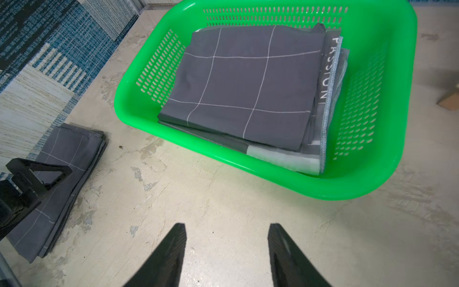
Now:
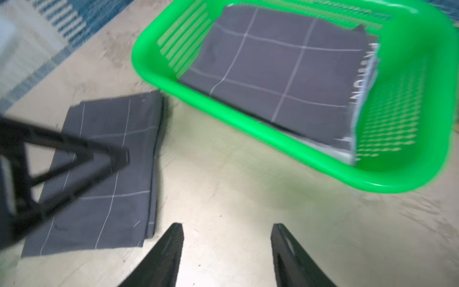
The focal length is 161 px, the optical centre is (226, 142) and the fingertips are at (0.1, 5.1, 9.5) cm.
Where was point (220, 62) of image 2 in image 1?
[195, 87]
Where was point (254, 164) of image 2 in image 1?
[239, 178]
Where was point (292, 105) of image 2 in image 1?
[261, 118]
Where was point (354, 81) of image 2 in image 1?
[322, 80]
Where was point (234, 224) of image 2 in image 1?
[225, 238]
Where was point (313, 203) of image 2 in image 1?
[298, 208]
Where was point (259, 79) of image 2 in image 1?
[230, 97]
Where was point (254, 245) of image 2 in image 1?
[245, 256]
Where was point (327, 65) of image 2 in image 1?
[290, 70]
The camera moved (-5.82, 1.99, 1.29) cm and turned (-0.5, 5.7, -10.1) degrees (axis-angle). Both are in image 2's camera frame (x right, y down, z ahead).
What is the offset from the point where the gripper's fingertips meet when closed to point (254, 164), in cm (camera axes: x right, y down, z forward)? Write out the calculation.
Match in image 1: (239, 178)
Lens distortion: small
With the camera's turn undone = (239, 178) rotated by (0.5, -5.7, 10.1) degrees = (217, 177)
Disparity in x = 217 − 254 = -37 px
Pixels from centre = 217 − 226 = -9 px
Depth = (focal length × move right − pixels from centre × move ahead) / disparity = (161 × (-5.82) − (-9) × 1.29) / (-37) = (-937.02 − (-11.61)) / (-37) = -925.41 / (-37) = 25.0 cm
Right of the camera = (x − centre x) × depth / focal length = (254 − 226) × 25.0 / 161 = 4.3 cm
Down from the camera = (y − centre y) × depth / focal length = (164 − 142) × 25.0 / 161 = 3.4 cm
From the fingertips = (right, down, depth) − fingertips = (4.3, 3.4, 25.0) − (0.1, 5.1, 9.5) = (4.2, -1.7, 15.5) cm
Between the fingers? no
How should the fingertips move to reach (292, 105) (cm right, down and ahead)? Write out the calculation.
Match in image 1: (261, 118)
Lens distortion: small
With the camera's turn undone = (261, 118) rotated by (0.5, -5.7, 10.1) degrees = (248, 122)
Disparity in x = 248 − 292 = -44 px
Pixels from centre = 248 − 226 = 22 px
Depth = (focal length × move right − pixels from centre × move ahead) / disparity = (161 × (-5.82) − 22 × 1.29) / (-44) = (-937.02 − 28.38) / (-44) = -965.4 / (-44) = 21.9 cm
Right of the camera ≈ 9.0 cm
Down from the camera ≈ -4.6 cm
From the fingertips = (right, down, depth) − fingertips = (9.0, -4.6, 21.9) − (0.1, 5.1, 9.5) = (8.9, -9.7, 12.4) cm
Between the fingers? no
